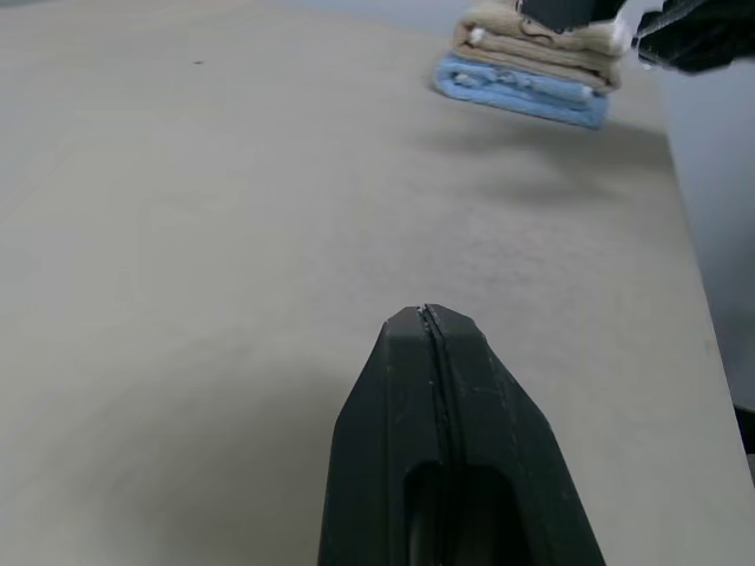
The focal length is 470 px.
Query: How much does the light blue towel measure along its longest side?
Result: 16.3cm
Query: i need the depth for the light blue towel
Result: 43.2cm
